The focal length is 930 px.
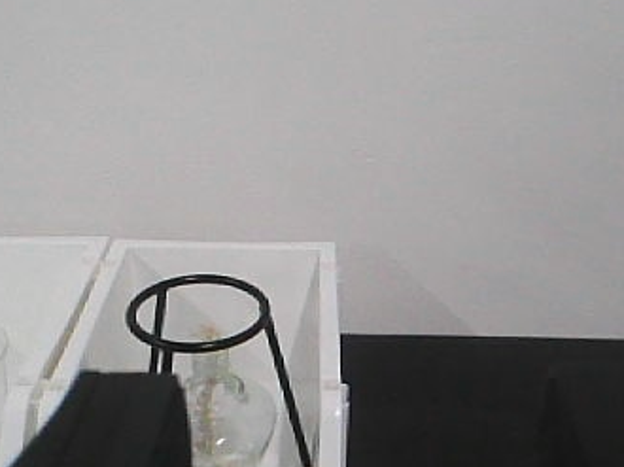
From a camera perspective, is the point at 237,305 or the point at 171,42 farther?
the point at 171,42

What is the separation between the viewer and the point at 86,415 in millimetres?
101

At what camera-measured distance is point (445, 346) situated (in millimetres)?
746

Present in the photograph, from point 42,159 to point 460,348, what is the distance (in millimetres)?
353

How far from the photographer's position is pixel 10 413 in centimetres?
49.4

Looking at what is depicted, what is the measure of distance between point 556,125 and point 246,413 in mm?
310

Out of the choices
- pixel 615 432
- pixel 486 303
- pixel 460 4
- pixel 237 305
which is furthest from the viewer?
pixel 486 303

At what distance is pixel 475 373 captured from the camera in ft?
2.339

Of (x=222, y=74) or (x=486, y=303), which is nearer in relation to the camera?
(x=222, y=74)

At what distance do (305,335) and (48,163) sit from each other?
23.9cm

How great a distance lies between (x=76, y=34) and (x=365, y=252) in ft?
0.885

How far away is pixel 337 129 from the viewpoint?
689mm

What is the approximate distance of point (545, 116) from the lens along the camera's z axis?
68.1cm

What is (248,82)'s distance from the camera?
67.5 cm

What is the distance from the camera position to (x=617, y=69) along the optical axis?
26.18 inches

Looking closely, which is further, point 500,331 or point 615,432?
point 500,331

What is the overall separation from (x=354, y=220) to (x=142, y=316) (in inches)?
7.70

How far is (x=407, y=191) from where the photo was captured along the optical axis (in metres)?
0.710

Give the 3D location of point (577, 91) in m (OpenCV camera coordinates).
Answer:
(0.196, -0.105, 0.672)

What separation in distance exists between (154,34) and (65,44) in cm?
6.3

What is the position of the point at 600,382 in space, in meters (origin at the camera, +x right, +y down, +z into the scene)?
(0.032, 0.017, 0.103)

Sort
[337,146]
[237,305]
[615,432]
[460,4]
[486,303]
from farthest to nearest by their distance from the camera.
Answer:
[486,303] > [337,146] > [460,4] > [237,305] > [615,432]

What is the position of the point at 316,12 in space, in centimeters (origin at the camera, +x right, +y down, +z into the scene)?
(0.3, -15.7, 65.2)
